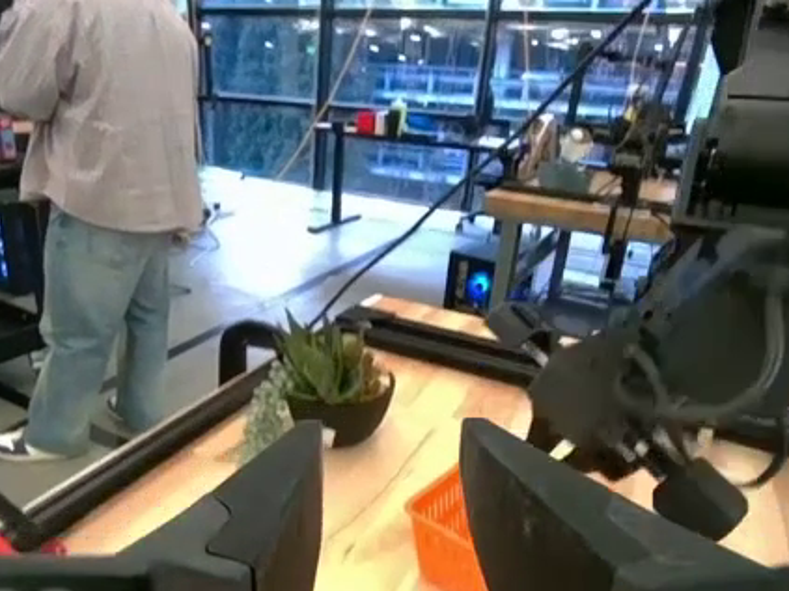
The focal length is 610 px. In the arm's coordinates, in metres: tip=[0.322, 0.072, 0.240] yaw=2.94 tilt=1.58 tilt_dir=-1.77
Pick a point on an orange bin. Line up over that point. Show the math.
Orange bin: pixel (448, 567)
Going straight down, the gripper lands: below the picture
Offset right in the picture ≈ 0.075 m
Offset up in the picture ≈ 0.223 m
Picture right, in the arm's axes = (cos(yaw), sin(yaw)) = (cos(2.94), sin(2.94)) = (-0.980, 0.200)
Picture up, in the arm's axes = (-sin(yaw), cos(yaw)) = (-0.200, -0.980)
Move = offset right * picture right + offset up * picture up = 0.075 * (-0.980, 0.200) + 0.223 * (-0.200, -0.980) = (-0.118, -0.204) m
Goal = tip + move = (0.322, 0.072) + (-0.118, -0.204) = (0.204, -0.132) m
Length of the move = sqrt((-0.118)^2 + (-0.204)^2) = 0.236 m
Already lined up (within 0.02 m)? 0.236 >= 0.02, so no
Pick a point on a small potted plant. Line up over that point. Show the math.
Small potted plant: pixel (336, 388)
Going straight down, the gripper lands: below the picture
Offset right in the picture ≈ -0.005 m
Offset up in the picture ≈ 0.368 m
Picture right, in the arm's axes = (cos(yaw), sin(yaw)) = (cos(2.94), sin(2.94)) = (-0.980, 0.200)
Picture up, in the arm's axes = (-sin(yaw), cos(yaw)) = (-0.200, -0.980)
Move = offset right * picture right + offset up * picture up = -0.005 * (-0.980, 0.200) + 0.368 * (-0.200, -0.980) = (-0.069, -0.362) m
Goal = tip + move = (0.322, 0.072) + (-0.069, -0.362) = (0.253, -0.290) m
Length of the move = sqrt((-0.069)^2 + (-0.362)^2) = 0.369 m
Already lined up (within 0.02 m)? 0.369 >= 0.02, so no
